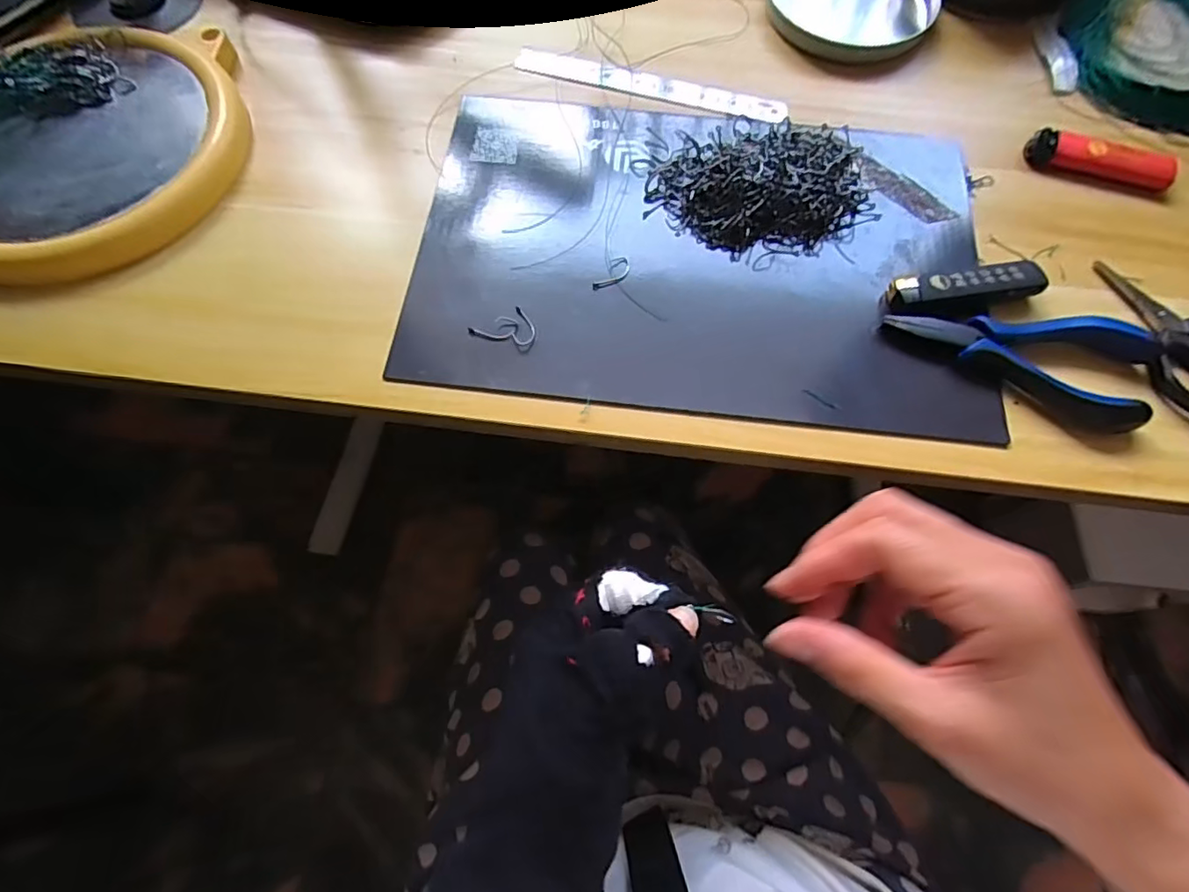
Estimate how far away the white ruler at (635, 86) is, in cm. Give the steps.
Edge pixels: (516, 57), (789, 117)
Real span ≈ 17.6 cm
Apparent span = √((789 - 516)² + (117 - 57)²) = 280 px
Focal length ≈ 580 px
Distance = focal length · real span / apparent span = 580 · 17.6 / 280 = 36.5 cm
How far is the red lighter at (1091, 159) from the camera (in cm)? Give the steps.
Edge pixels: (1024, 145), (1176, 176)
Real span ≈ 9.0 cm
Apparent span = √((1176 - 1024)² + (176 - 145)²) = 155 px
Distance = focal length · real span / apparent span = 580 · 9.0 / 155 = 33.7 cm
